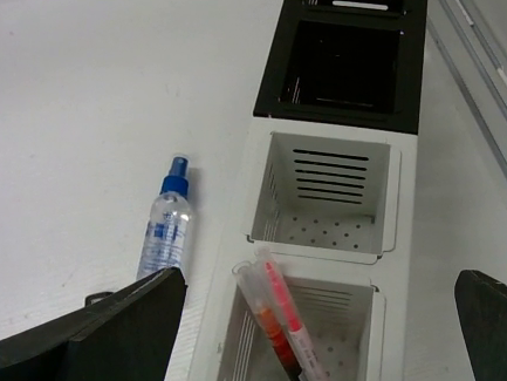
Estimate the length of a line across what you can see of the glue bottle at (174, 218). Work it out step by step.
Actual span ≈ 3.9 cm
Edges: (148, 216), (195, 221)
Apparent span = √((195 − 148)² + (221 − 216)²) = 47 px
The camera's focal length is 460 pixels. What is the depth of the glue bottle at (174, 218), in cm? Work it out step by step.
Distance from the camera = focal length × actual span ÷ apparent span = 460 × 3.9 ÷ 47 = 38.2 cm
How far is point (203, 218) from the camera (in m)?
0.407
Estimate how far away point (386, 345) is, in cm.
23.1
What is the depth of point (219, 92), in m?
0.467
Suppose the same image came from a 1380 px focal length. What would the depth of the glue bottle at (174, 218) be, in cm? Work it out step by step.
Distance from the camera = focal length × actual span ÷ apparent span = 1380 × 3.9 ÷ 47 = 114.5 cm
